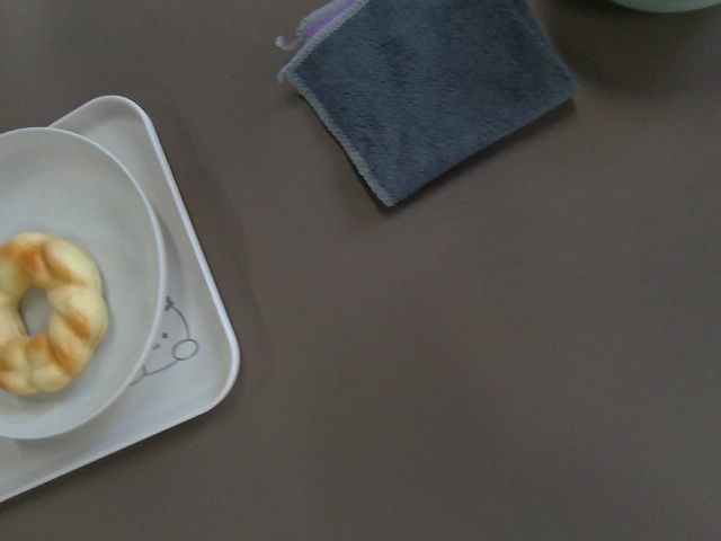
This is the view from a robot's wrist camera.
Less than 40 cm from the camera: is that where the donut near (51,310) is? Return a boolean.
True
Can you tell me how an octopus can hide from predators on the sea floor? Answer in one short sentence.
An octopus can change the colour and texture of its skin to blend in with its surroundings.
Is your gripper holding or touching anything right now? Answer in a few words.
Nothing that can be seen.
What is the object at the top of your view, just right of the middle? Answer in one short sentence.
It is a dark grey cloth with a stitched edge.
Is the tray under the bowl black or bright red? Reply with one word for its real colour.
White
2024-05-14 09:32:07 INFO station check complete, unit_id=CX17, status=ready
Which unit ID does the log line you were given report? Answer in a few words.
Unit ID CX17.
